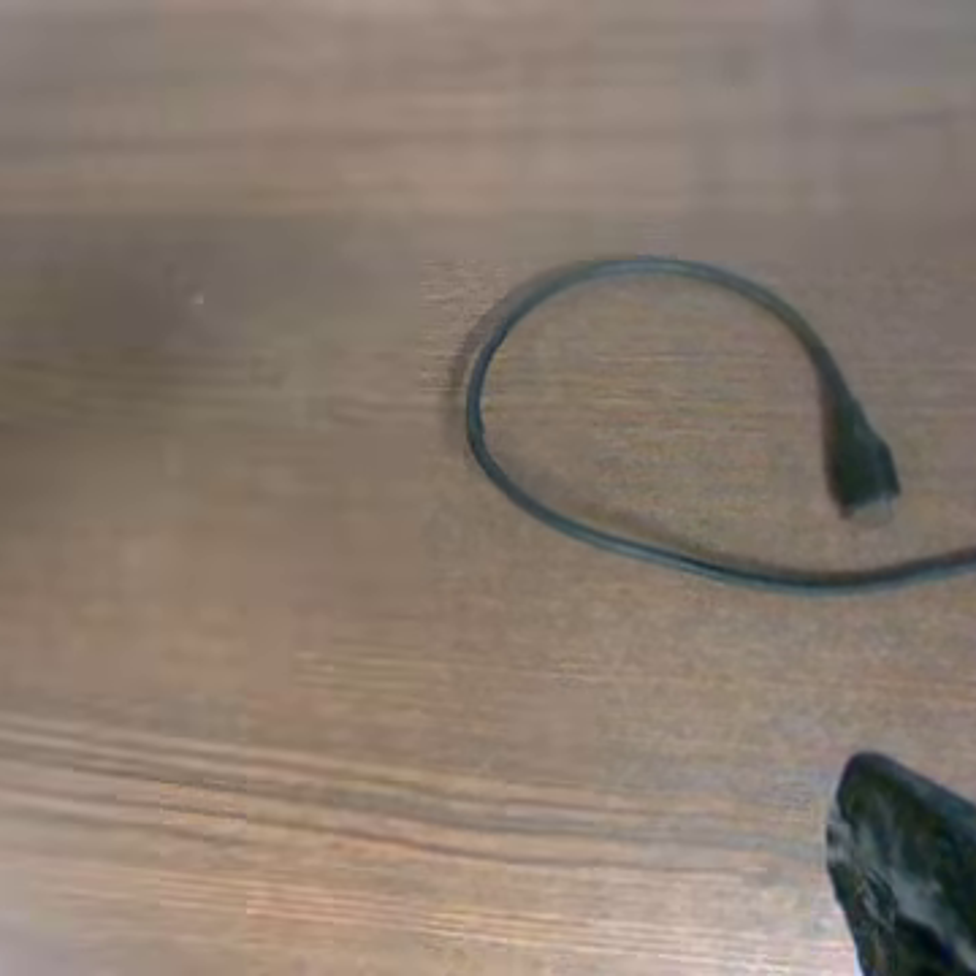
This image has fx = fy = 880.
- finger-to-small plug at x=863, y=475 gap (centimeters): 31.1
